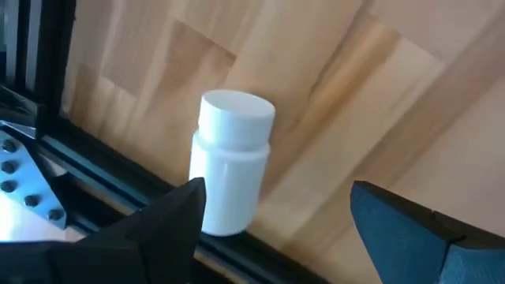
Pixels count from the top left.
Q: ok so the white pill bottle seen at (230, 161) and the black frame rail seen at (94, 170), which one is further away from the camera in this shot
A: the black frame rail
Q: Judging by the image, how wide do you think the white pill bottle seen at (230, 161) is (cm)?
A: about 3.7 cm
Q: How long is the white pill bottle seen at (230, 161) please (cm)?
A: about 7.8 cm
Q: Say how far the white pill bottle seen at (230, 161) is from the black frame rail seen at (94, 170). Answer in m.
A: about 0.107 m
